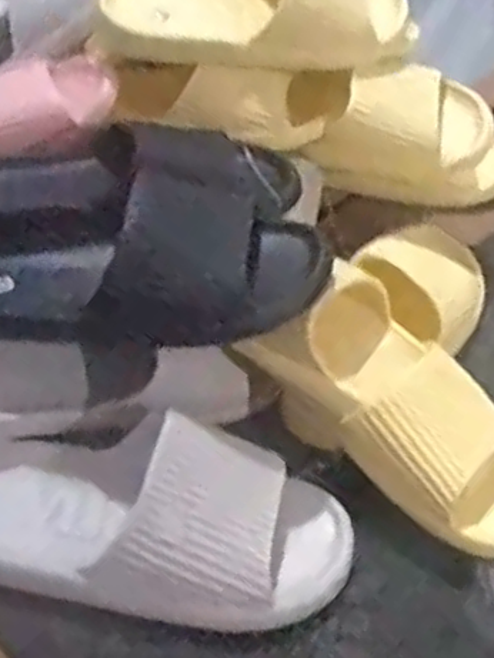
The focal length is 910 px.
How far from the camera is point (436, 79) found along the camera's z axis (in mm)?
744

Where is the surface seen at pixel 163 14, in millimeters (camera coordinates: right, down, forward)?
(-65, -244, 703)

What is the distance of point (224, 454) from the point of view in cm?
54.9

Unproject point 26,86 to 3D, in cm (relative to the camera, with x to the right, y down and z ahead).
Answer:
(-17.4, -19.1, 70.8)

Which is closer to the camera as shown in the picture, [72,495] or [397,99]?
[72,495]

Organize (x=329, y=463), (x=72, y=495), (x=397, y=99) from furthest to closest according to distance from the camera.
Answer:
(x=397, y=99) > (x=329, y=463) > (x=72, y=495)

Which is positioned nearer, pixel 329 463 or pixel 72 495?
pixel 72 495

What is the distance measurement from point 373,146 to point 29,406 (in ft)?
1.153

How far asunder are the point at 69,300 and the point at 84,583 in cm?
18.3

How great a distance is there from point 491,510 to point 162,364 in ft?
0.782

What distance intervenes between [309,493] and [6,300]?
0.241m

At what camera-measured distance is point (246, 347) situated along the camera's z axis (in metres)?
0.560

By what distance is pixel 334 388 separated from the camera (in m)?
0.599

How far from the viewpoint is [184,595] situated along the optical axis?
0.537 meters

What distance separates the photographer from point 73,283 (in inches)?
23.72

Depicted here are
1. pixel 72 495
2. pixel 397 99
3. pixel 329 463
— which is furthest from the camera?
pixel 397 99

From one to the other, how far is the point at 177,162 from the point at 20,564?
0.912 feet

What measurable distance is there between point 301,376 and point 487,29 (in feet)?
2.232

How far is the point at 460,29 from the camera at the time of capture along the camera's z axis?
1075 millimetres

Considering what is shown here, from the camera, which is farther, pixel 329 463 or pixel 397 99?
pixel 397 99

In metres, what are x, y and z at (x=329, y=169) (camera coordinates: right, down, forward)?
(0.069, -0.136, 0.775)

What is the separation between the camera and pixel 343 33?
721mm

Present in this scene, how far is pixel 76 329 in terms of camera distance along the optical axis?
0.601 meters
